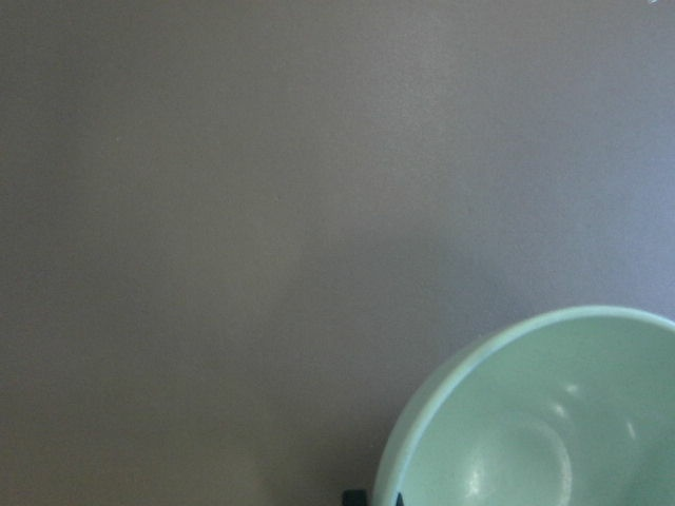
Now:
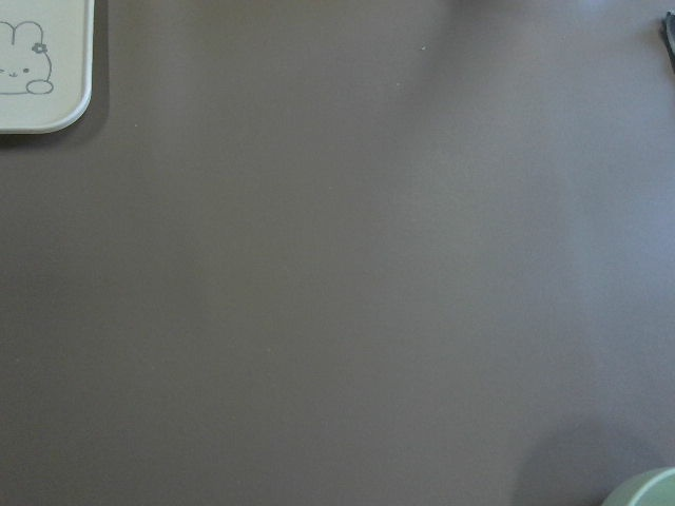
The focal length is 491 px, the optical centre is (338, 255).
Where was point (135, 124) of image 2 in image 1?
out of view
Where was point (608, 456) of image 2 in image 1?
[435, 327]
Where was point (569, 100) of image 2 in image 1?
out of view
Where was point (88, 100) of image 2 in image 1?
out of view
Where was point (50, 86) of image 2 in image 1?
out of view
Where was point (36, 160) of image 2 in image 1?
out of view
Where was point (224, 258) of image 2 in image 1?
out of view
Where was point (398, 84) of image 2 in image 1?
out of view
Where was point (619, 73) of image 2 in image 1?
out of view
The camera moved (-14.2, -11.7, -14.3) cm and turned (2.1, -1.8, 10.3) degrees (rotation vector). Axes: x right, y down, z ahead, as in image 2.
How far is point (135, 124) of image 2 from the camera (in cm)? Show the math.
In image 1: out of view, so can't triangulate
Estimated depth: about 36.3 cm
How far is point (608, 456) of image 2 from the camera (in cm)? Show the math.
In image 1: (435, 327)
Lens distortion: small
Without the rotation = (435, 327) rotated by (-2.1, 1.8, -10.3) degrees = (465, 326)
Parallax in x = 465 - 608 = -143 px
Pixels from centre = 465 - 338 = 127 px
Depth = (focal length * move right - pixels from centre * move ahead) / parallax = (491 * (-14.2) - 127 * (-14.3)) / (-143) = (-6972.2 - (-1816.1)) / (-143) = -5156.1 / (-143) = 36.1 cm
